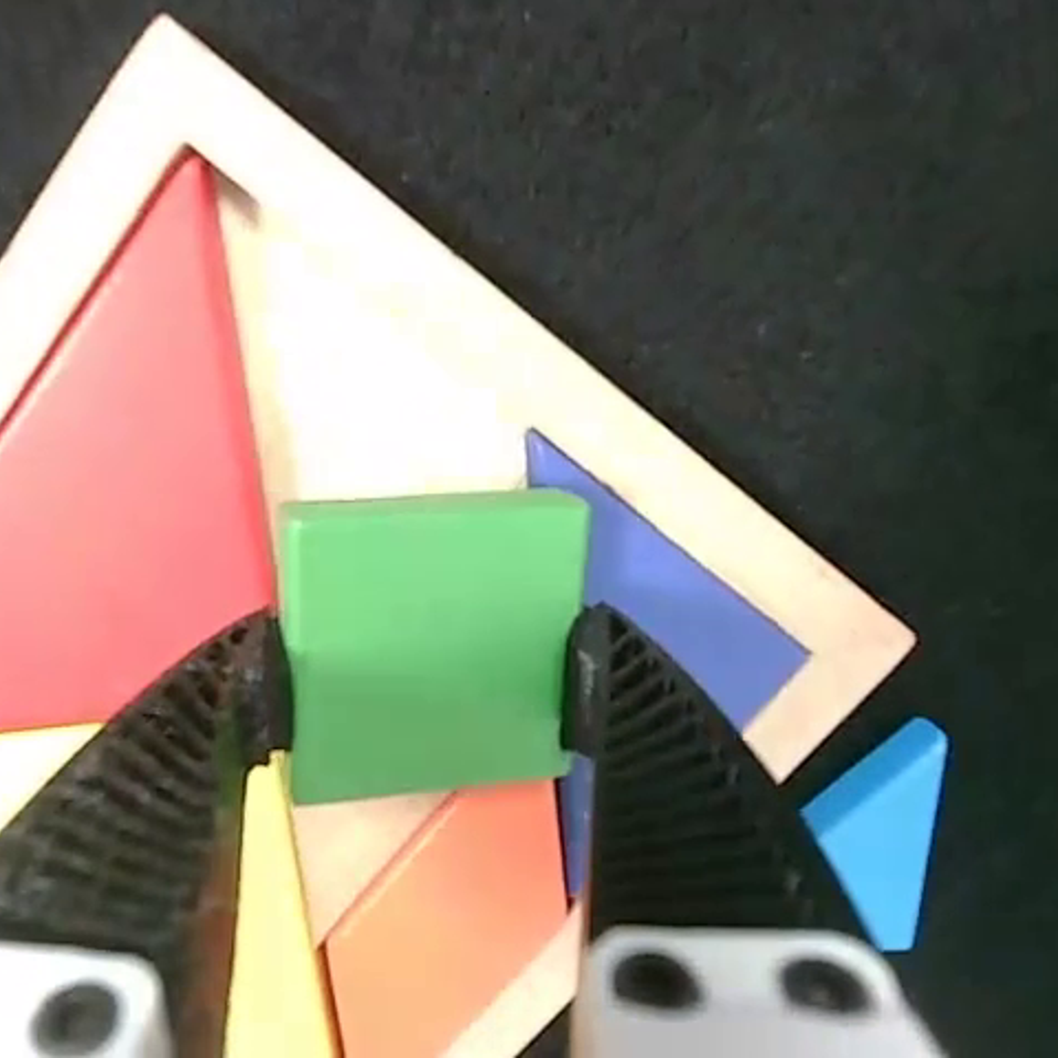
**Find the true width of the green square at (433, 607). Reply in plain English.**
The green square at (433, 607) is roughly 3.5 centimetres across.

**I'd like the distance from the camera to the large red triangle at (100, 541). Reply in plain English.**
The large red triangle at (100, 541) has a depth from the camera of 13.6 centimetres.

